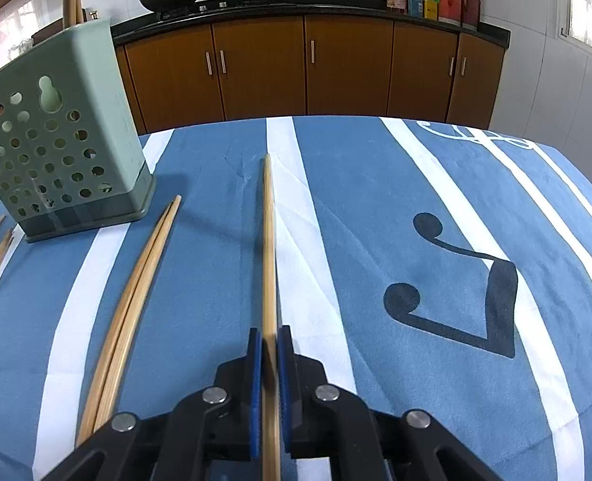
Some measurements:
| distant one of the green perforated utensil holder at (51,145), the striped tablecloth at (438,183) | the striped tablecloth |
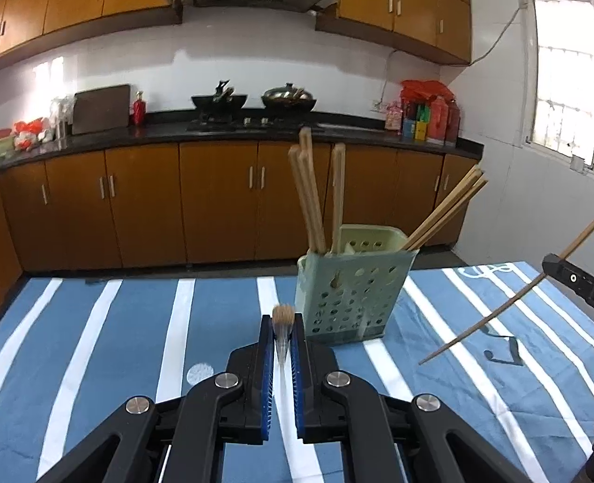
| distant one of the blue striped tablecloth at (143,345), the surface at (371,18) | the surface at (371,18) |
